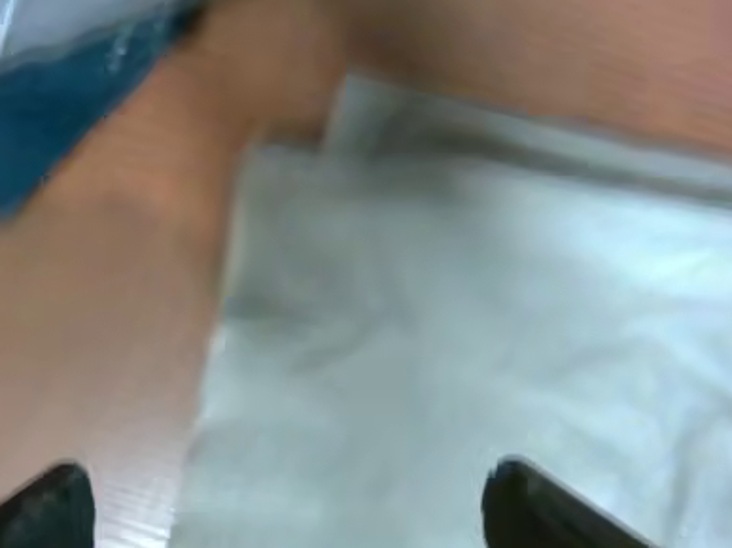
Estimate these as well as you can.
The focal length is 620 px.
Prompt: Please tell me the depth of the surface at (371,112) as seen from the camera. Use inches.
Response: Looks like 9.8 in.

Prompt: What is the true 3D distance from the surface at (203,225) to the surface at (356,307), in inches?
Response: 2.6 in

Prompt: what depth is the surface at (356,307) at
Use inches.
Response: 9.4 in from the camera.

Prompt: In this picture, how far from the camera is the surface at (226,437), in inches?
Response: I'd say 8.9 in.

Prompt: what is distance between the surface at (244,467) and the surface at (82,369)
Use inches.
Response: Best guess: 2.8 in.

Prompt: the surface at (203,225) further than 20 in from cam
Return a boolean.
Response: False

